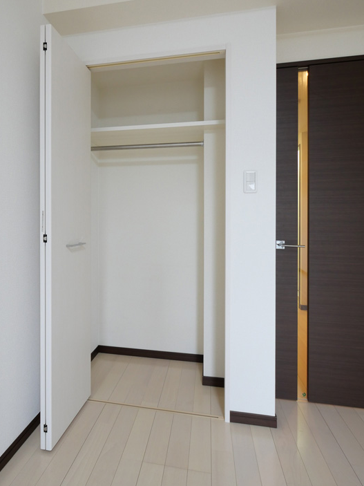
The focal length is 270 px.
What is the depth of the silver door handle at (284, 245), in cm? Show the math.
Edges: (275, 245), (305, 245)
Actual span ≈ 17.6 cm
Apparent span = 305 - 275 = 30 px
Depth = focal length × actual span / apparent span = 270 × 17.6 / 30 = 158.4 cm
